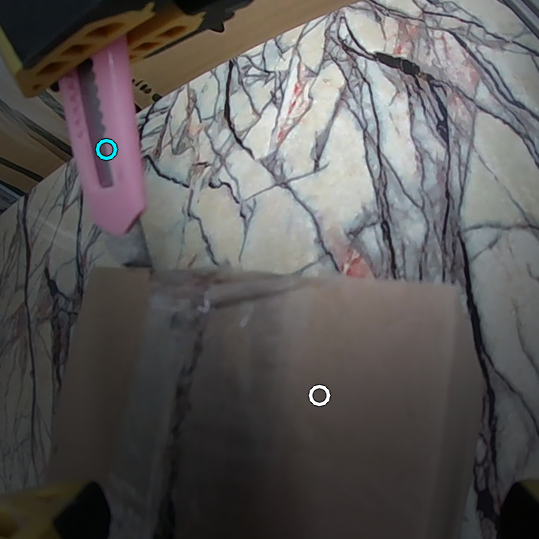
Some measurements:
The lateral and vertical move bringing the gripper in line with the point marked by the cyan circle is 5cm left and 6cm up.
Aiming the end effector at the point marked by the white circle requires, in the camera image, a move up.
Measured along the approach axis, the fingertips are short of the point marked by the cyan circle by 7cm.
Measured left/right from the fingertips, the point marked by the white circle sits 1cm right.
